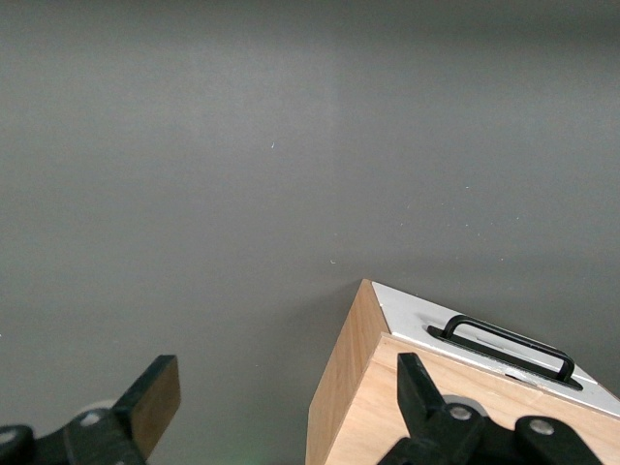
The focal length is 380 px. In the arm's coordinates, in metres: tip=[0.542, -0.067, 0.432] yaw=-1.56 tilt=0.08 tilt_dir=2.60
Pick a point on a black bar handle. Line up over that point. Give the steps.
Black bar handle: at (565, 373)
Where the gripper would land: (318, 232)
Gap right in the picture ≈ 0.298 m
Gap up in the picture ≈ -0.149 m
Picture right, in the arm's axes = (cos(yaw), sin(yaw)) = (cos(-1.56), sin(-1.56)) = (0.011, -1.000)
Picture up, in the arm's axes = (-sin(yaw), cos(yaw)) = (1.000, 0.011)
Move = gap right · picture right + gap up · picture up = 0.298 · (0.011, -1.000) + (-0.149) · (1.000, 0.011) = (-0.146, -0.300) m
Goal = tip + move = (0.542, -0.067) + (-0.146, -0.300) = (0.396, -0.367) m
Length of the move = √((-0.146)² + (-0.300)²) = 0.334 m
Lined up before moving (within 0.02 m)? 0.334 ≥ 0.02, so no
